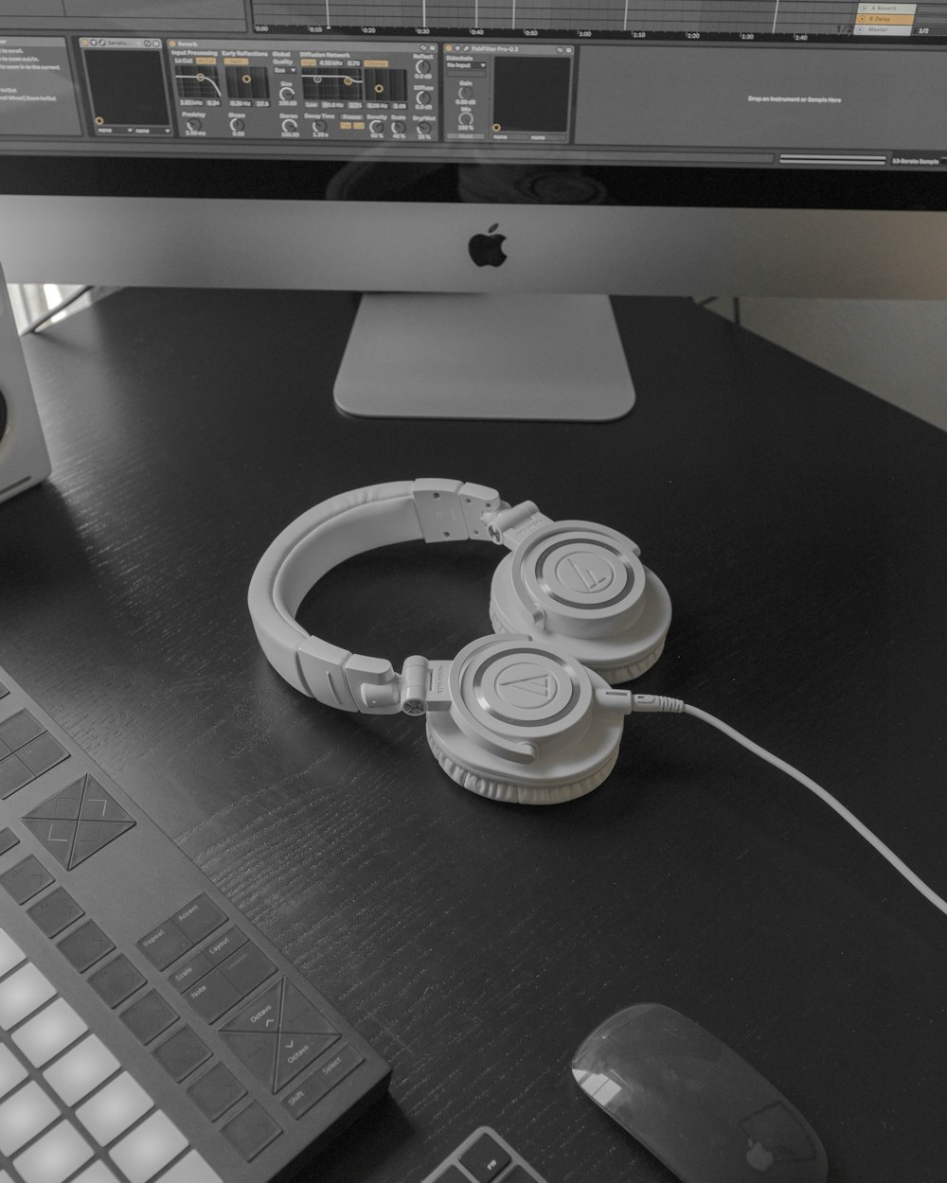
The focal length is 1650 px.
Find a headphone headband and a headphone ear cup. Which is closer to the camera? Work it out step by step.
Headphone headband: at (345, 542), depth ≈ 89.6 cm
Headphone ear cup: at (526, 723), depth ≈ 77.3 cm
Compare the depths: 77.3 < 89.6
Closer to the camera: headphone ear cup
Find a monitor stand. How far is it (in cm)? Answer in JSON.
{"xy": [484, 359], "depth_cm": 104.2}
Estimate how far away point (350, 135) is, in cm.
89.6
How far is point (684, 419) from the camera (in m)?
1.023
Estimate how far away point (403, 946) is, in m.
0.736
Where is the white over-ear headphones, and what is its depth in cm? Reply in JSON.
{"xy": [493, 681], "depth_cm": 79.3}
